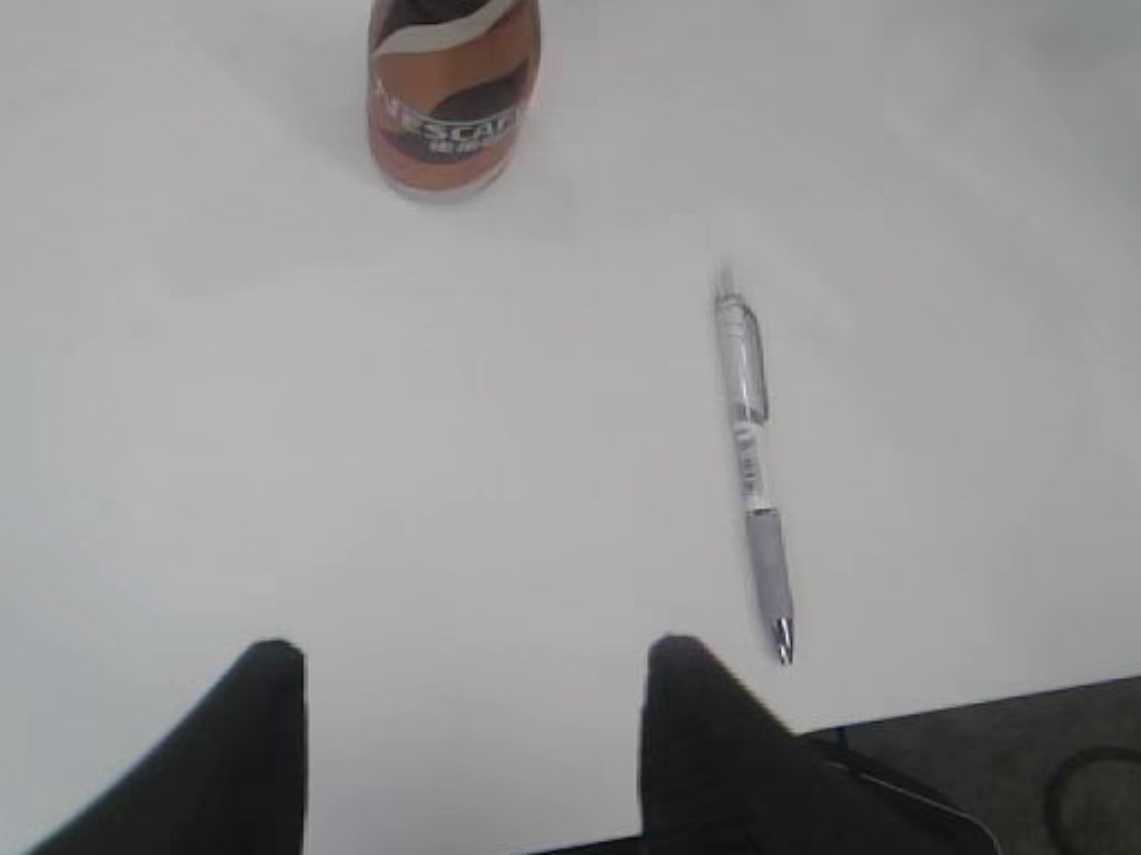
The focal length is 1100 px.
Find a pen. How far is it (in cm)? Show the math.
Position in the image: (740, 342)
Edges: (731, 272), (781, 660)
Size in the image = √((781 - 731)² + (660 - 272)²) = 391 px
True size ≈ 14.8 cm
Distance = focal length × true size / size in the image = 1100 × 14.8 / 391 = 41.6 cm
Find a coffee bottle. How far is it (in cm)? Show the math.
Position in the image: (452, 45)
Edges: (369, 63), (537, 63)
Size in the image = 537 - 369 = 168 px
True size ≈ 5.4 cm
Distance = focal length × true size / size in the image = 1100 × 5.4 / 168 = 35.4 cm
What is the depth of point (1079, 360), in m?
0.437
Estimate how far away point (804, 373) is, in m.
0.425
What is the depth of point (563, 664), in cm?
39.2
